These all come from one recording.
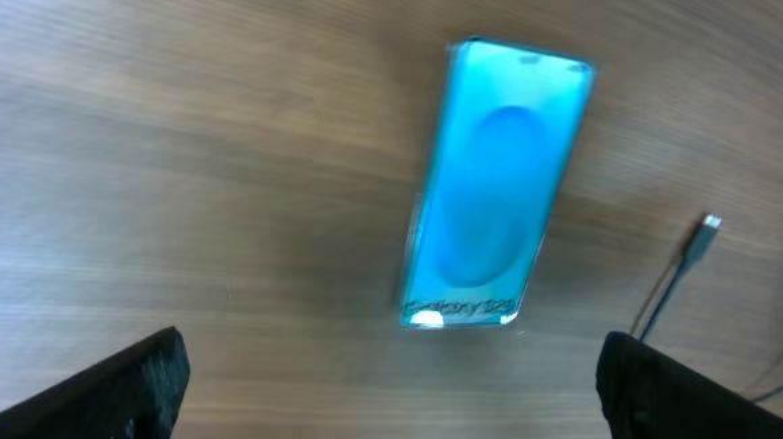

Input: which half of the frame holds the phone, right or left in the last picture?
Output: right
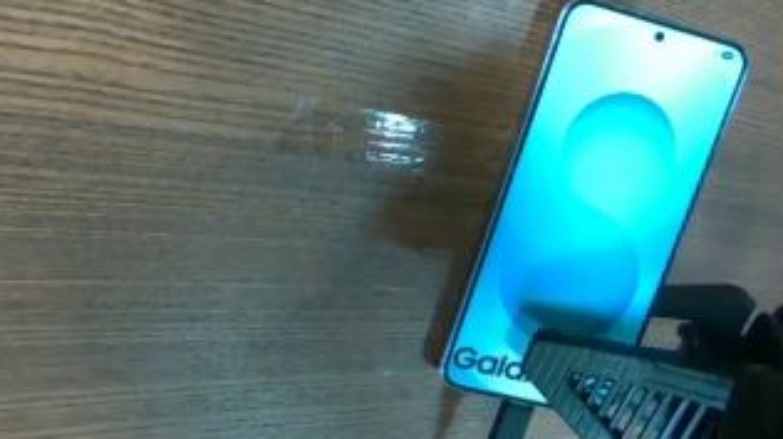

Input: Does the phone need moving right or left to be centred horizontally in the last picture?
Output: left
